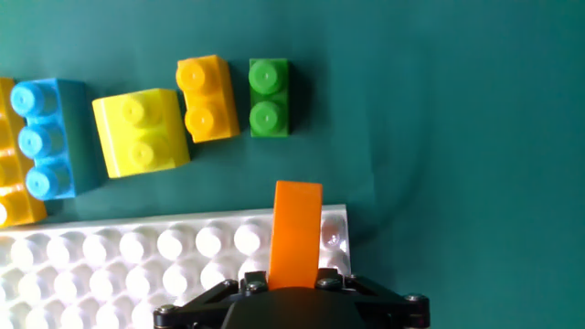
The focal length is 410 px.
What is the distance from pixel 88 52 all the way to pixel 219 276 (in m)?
0.224

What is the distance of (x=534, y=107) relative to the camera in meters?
0.344

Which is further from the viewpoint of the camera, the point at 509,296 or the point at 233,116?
the point at 509,296

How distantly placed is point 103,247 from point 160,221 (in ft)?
0.160

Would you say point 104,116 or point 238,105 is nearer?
point 104,116

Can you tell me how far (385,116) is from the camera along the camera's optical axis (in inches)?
13.87

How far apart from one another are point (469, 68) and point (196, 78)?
22.0 centimetres

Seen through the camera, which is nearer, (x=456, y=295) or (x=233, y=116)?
(x=233, y=116)

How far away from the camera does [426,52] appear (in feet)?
1.126

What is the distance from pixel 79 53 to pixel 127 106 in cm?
10.1

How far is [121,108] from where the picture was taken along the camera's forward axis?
30.7 cm

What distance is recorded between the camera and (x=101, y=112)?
1.079 ft

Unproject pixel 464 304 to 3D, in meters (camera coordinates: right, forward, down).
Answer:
(0.151, 0.371, 0.120)

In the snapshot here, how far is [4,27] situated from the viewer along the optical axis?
14.23 inches

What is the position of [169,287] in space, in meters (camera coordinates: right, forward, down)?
(-0.105, 0.345, 0.098)

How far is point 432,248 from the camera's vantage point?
366 mm

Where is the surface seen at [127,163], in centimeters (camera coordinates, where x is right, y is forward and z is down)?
(-13.5, 33.2, -0.6)

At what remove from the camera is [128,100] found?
305mm

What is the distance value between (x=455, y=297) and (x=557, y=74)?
8.18 inches

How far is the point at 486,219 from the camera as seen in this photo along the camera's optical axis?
1.178 ft

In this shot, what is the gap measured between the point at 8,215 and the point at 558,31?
480 mm
